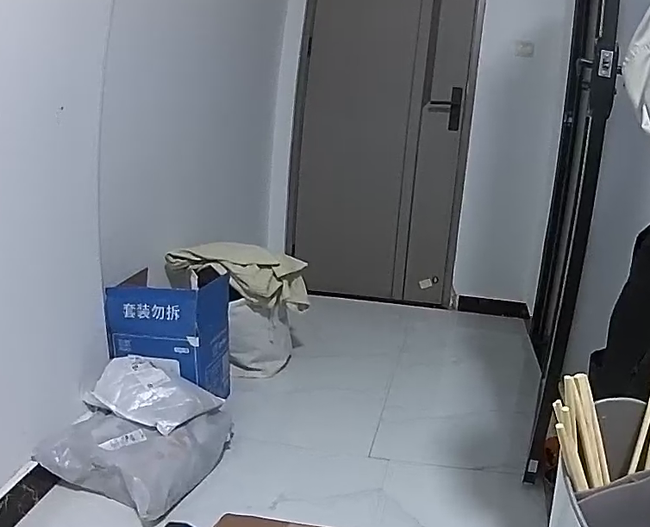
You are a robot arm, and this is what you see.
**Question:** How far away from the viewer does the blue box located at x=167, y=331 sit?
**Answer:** 1.33 m

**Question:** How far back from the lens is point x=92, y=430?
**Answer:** 1.12 m

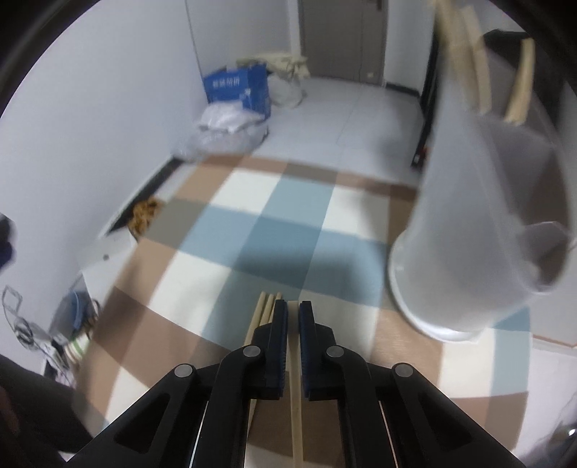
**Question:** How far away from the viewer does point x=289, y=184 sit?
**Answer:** 0.24 m

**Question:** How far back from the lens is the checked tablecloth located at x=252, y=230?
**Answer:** 0.21 m

